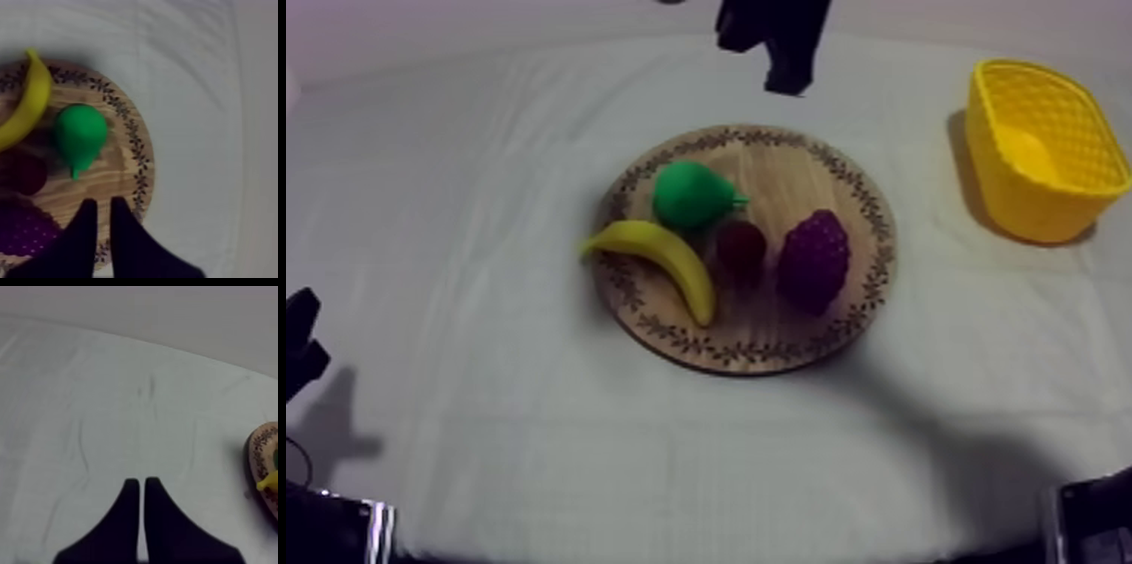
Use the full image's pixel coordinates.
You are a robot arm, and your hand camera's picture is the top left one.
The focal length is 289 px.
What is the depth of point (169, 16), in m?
0.432
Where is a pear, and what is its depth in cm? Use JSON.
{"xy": [80, 134], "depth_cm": 33.6}
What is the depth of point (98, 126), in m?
0.344
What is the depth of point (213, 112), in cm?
47.1
